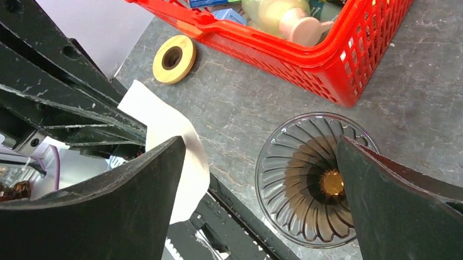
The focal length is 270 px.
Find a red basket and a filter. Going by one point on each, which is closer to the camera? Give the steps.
Red basket: pixel (285, 60), depth ≈ 22.8 cm
Filter: pixel (298, 180), depth ≈ 27.3 cm
Depths: 22.8 < 27.3
Closer: red basket
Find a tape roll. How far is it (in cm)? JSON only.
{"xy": [174, 59], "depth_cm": 63.9}
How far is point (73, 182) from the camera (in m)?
0.67
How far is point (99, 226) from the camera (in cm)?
7.2
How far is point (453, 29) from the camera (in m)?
0.40
